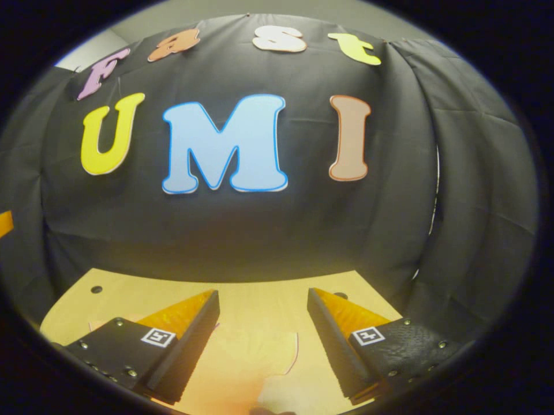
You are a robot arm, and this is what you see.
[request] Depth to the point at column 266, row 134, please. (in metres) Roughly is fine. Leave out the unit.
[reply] 0.47
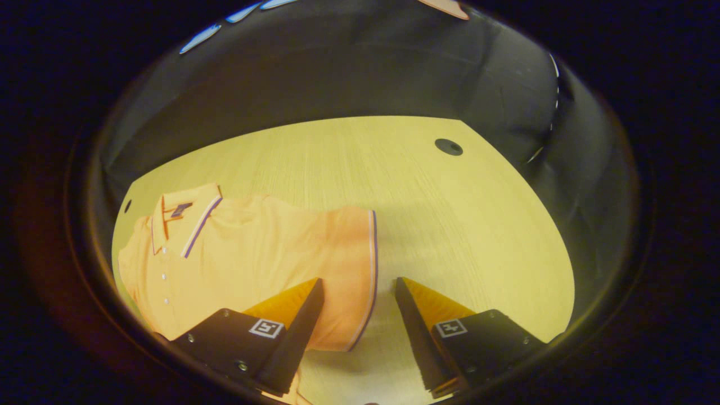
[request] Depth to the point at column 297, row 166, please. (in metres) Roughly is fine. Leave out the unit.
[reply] 0.25
